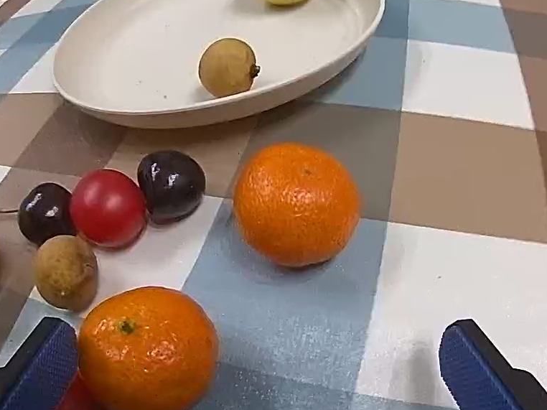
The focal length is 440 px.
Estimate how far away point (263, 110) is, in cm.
20.4
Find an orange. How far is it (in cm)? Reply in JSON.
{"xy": [296, 199], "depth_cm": 14.2}
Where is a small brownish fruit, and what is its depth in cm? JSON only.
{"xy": [64, 261], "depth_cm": 15.4}
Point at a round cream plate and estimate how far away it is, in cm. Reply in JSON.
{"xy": [128, 56], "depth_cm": 28.1}
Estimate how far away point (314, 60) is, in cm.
24.4
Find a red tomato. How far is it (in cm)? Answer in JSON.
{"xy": [108, 205], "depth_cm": 16.7}
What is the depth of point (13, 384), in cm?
7.6
